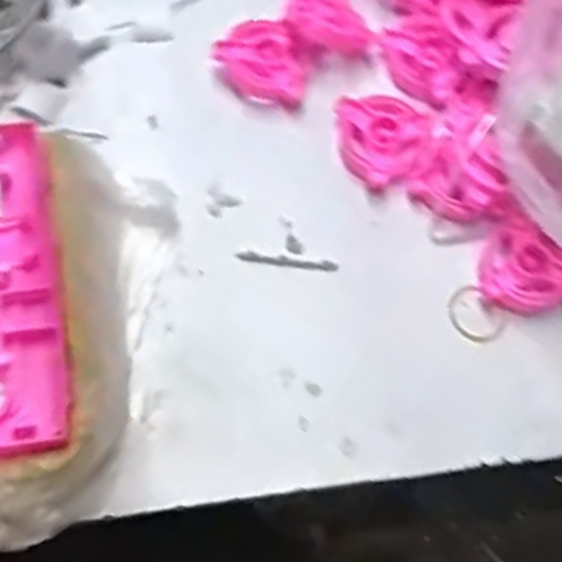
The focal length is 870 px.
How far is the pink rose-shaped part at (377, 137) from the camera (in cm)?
48.4
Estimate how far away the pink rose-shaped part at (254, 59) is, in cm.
49.8
